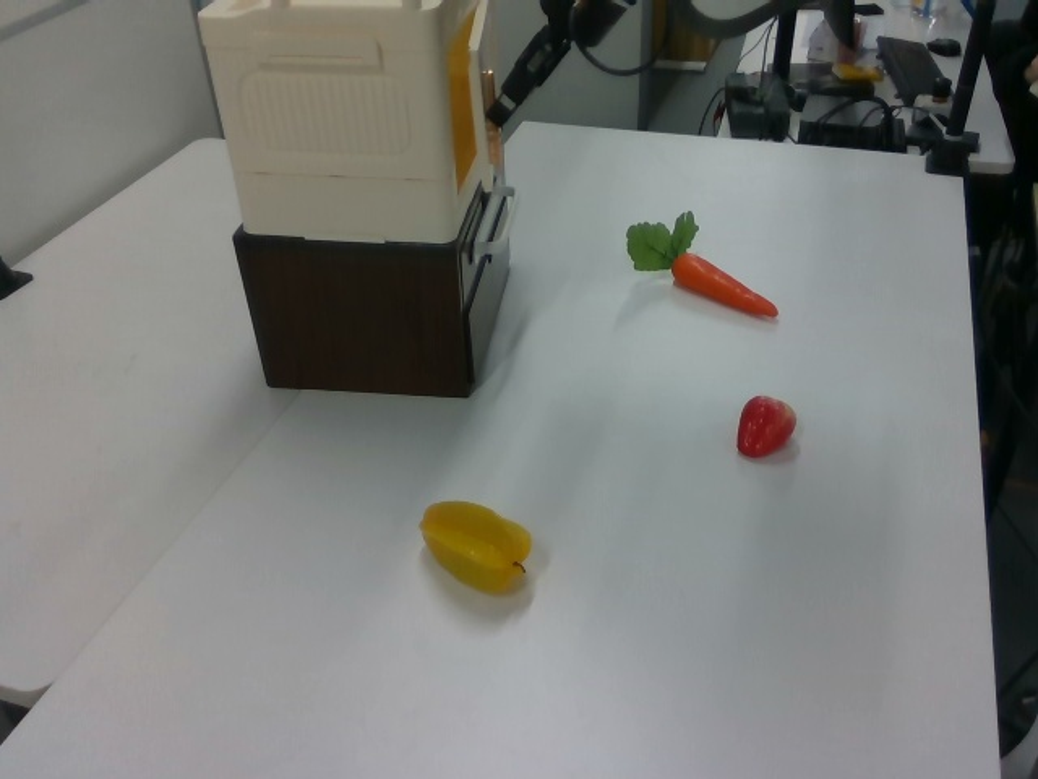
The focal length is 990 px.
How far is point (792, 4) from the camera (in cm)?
81.3
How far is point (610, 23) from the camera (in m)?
0.962
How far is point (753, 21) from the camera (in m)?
0.826
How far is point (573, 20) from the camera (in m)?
0.948
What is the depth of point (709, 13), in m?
0.820
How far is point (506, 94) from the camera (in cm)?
102.7
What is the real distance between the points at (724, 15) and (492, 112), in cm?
30.0
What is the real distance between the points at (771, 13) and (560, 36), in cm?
22.2
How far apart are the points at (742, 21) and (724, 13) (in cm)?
1.8
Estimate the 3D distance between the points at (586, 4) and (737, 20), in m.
0.177
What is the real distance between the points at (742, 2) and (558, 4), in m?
0.207
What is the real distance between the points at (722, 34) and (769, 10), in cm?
4.3
